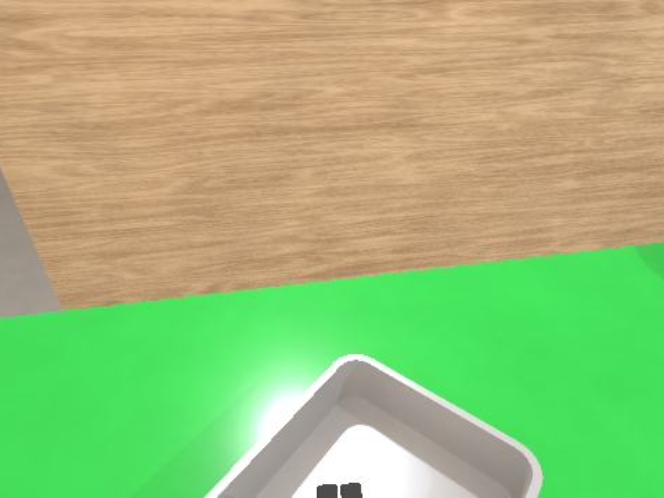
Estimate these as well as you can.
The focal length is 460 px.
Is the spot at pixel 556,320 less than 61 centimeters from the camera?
yes
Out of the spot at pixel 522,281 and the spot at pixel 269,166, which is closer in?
the spot at pixel 522,281
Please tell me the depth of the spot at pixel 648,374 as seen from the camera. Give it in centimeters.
around 26.4 centimeters
